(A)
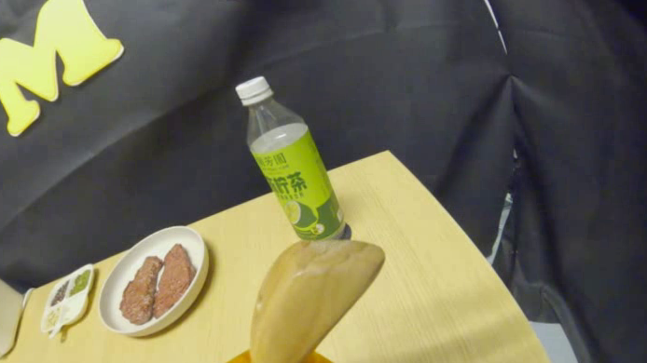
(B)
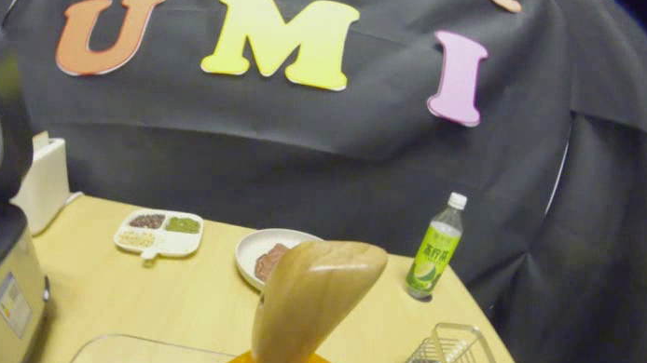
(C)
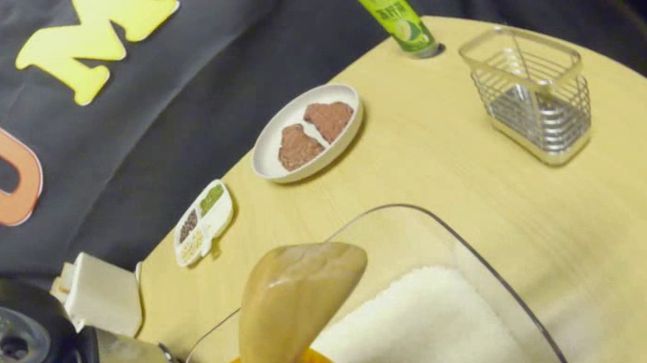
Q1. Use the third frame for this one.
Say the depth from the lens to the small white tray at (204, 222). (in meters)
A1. Measured from the camera, the small white tray at (204, 222) is 0.507 m away.

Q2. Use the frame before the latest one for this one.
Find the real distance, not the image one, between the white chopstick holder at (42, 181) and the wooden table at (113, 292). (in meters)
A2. The distance separating the white chopstick holder at (42, 181) and the wooden table at (113, 292) is roughly 0.295 m.

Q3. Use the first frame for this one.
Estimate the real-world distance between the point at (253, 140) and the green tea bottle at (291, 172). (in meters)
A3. The green tea bottle at (291, 172) lies at a distance from the point at (253, 140) of about 0.050 m.

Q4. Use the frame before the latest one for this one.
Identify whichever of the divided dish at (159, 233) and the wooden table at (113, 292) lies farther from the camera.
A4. Of the divided dish at (159, 233) and the wooden table at (113, 292), the one farther from the camera is the divided dish.

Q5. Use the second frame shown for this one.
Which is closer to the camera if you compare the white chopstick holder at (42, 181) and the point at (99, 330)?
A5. Between the white chopstick holder at (42, 181) and the point at (99, 330), the one that comes first in depth is the point at (99, 330).

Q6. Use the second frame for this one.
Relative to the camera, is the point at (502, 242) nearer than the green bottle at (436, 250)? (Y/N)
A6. N

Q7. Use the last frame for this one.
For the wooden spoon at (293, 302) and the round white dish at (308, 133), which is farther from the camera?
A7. Of the wooden spoon at (293, 302) and the round white dish at (308, 133), the one farther from the camera is the round white dish.

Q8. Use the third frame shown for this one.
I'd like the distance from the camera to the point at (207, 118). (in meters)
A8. The camera is separated from the point at (207, 118) by 0.653 m.

